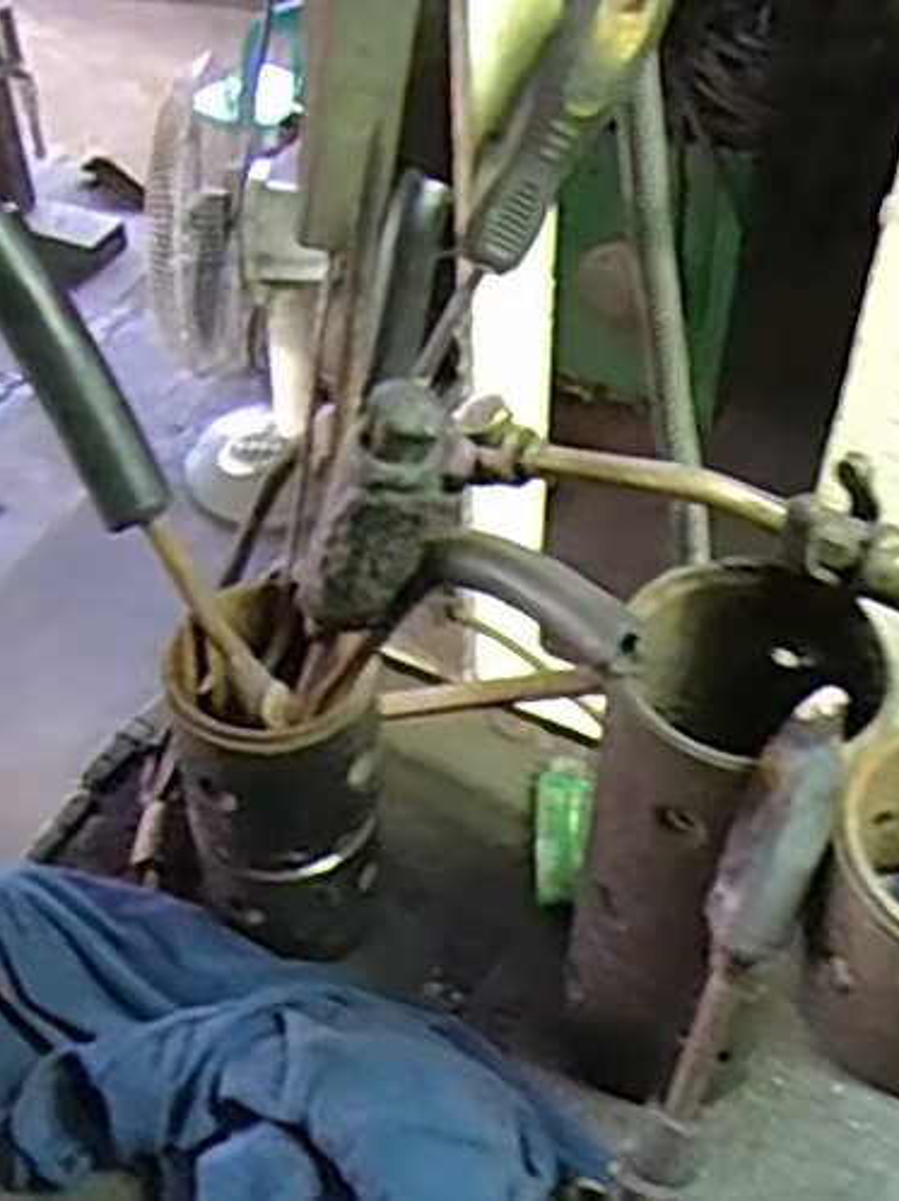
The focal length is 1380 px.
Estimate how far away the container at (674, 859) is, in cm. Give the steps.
Endpoints: (801, 581), (588, 1079)
True span ≈ 20.2 cm
Apparent span = √((801 - 588)² + (1079 - 581)²) = 542 px
Depth = focal length × true span / apparent span = 1380 × 20.2 / 542 = 51.4 cm
